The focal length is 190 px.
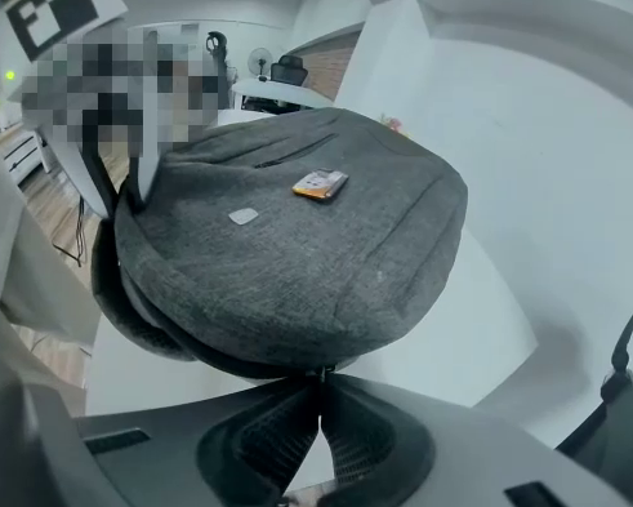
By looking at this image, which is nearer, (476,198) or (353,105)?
(476,198)

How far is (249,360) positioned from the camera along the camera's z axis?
85 millimetres

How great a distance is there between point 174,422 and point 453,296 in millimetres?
291

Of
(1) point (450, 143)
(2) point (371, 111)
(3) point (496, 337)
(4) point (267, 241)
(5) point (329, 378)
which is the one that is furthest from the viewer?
(2) point (371, 111)

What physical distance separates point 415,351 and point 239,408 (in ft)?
0.52

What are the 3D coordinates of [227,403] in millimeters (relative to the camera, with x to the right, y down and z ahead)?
(-35, 56, 58)

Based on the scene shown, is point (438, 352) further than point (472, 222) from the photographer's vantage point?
No

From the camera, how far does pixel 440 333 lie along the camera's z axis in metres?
0.17

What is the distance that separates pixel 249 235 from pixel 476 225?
0.53 metres

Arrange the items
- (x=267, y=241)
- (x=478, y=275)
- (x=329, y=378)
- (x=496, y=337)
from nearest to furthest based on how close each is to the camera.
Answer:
(x=329, y=378)
(x=267, y=241)
(x=496, y=337)
(x=478, y=275)

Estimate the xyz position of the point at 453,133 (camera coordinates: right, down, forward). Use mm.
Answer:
(443, -412, 524)

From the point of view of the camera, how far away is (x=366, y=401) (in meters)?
0.06

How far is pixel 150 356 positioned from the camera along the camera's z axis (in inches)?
3.80

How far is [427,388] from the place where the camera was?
12.8 centimetres

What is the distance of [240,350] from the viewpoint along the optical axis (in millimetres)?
84

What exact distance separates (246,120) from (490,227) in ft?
2.21

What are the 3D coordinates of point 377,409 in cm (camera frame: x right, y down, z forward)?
(2.2, 5.7, 5.6)

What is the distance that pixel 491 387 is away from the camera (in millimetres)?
140

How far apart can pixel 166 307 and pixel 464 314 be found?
0.30m

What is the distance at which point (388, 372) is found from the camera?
0.13 m

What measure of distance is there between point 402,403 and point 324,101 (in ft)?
6.15

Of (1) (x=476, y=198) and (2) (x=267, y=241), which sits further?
(1) (x=476, y=198)

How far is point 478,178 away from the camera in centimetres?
43.9
